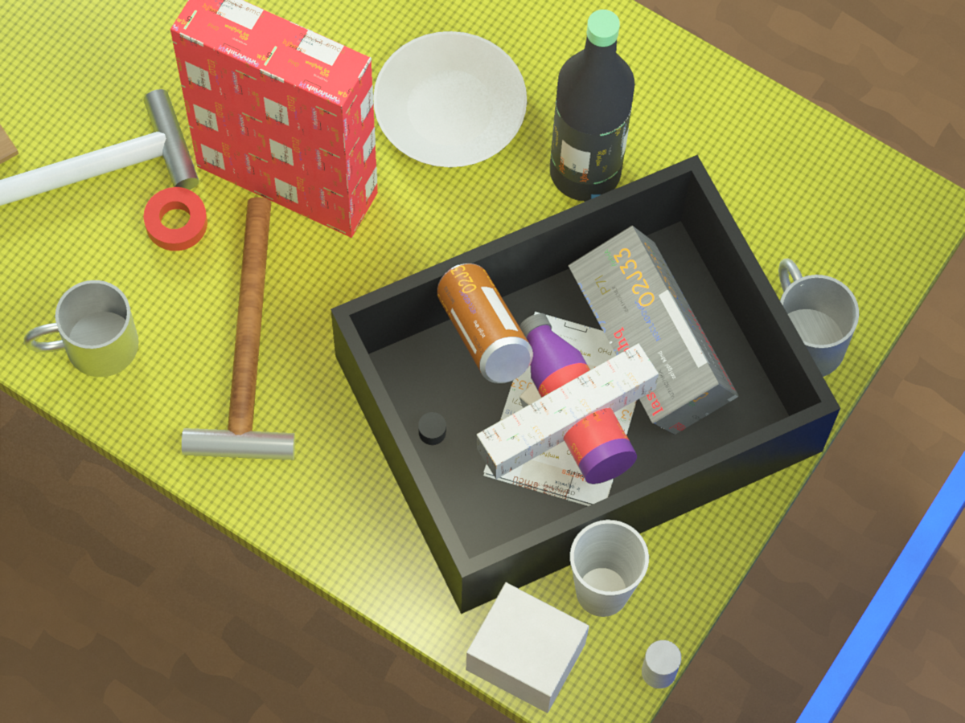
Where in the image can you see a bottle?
(594, 431)

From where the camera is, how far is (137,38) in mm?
2640

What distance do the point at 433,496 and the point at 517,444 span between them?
0.316ft

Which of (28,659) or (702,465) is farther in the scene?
(28,659)

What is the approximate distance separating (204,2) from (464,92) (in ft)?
1.249

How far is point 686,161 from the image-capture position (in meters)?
2.462

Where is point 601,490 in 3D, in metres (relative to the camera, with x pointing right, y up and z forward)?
(0.118, -0.127, 2.440)

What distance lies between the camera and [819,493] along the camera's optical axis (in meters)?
3.455

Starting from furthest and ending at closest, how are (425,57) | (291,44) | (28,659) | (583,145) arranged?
(28,659)
(425,57)
(583,145)
(291,44)

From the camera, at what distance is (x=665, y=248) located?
100.54 inches

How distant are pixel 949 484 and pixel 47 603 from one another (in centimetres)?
173.7

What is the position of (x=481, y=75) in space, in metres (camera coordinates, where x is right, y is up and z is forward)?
(-0.001, 0.303, 2.623)

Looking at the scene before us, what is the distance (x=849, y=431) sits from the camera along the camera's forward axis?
3491mm

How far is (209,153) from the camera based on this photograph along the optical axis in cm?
253.6

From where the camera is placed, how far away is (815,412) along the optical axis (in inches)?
92.97

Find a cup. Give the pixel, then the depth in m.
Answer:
[607,565], 2.413 m

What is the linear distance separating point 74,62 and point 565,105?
22.15 inches

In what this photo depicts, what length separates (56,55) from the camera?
8.632 feet

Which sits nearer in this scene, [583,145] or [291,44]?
[291,44]
